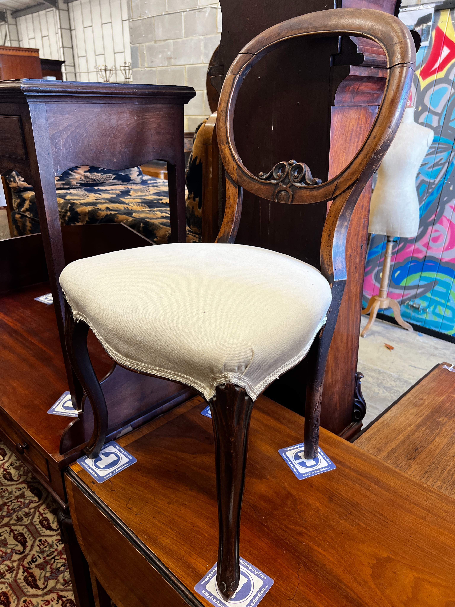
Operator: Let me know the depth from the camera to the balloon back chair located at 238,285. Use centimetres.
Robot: 81.3
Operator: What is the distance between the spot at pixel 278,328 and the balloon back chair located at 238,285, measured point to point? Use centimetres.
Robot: 9.2
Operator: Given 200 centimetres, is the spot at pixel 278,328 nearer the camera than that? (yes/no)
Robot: Yes.
